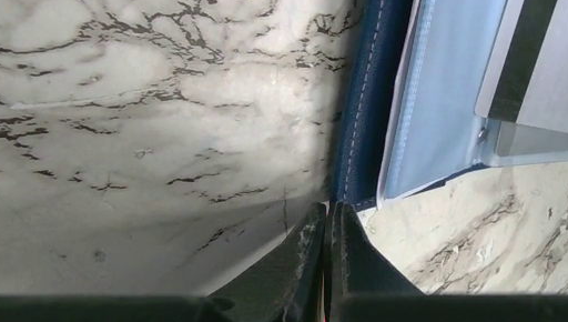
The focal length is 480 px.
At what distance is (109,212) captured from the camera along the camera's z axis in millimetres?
119

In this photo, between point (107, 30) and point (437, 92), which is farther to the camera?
point (437, 92)

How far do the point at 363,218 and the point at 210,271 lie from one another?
0.193 feet

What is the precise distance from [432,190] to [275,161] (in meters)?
0.081

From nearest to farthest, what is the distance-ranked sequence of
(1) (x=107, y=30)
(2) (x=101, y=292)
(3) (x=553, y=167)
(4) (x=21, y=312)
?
(4) (x=21, y=312) < (1) (x=107, y=30) < (2) (x=101, y=292) < (3) (x=553, y=167)

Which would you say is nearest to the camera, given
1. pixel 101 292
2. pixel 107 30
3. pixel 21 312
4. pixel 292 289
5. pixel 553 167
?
pixel 21 312

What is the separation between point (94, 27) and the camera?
10.3 centimetres

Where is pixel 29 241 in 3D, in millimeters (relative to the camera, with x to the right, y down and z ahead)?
(-54, 17, 112)

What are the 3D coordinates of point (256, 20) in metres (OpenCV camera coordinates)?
(-0.006, -0.035, 0.122)

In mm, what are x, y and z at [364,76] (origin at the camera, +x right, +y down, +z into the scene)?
(24, -25, 139)

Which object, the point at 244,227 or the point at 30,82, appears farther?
the point at 244,227

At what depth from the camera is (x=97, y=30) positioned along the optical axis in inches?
4.08

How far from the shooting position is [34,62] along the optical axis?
10.0 centimetres

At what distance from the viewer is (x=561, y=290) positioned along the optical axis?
0.327 metres

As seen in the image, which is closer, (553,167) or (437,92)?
(437,92)

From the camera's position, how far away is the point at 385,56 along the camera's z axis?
139mm

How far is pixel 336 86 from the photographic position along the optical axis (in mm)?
143

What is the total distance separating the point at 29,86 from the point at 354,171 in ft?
0.289

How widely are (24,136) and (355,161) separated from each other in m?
0.086

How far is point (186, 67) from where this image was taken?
0.382ft

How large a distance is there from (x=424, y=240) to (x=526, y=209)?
0.087 metres

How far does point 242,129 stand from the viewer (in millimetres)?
131
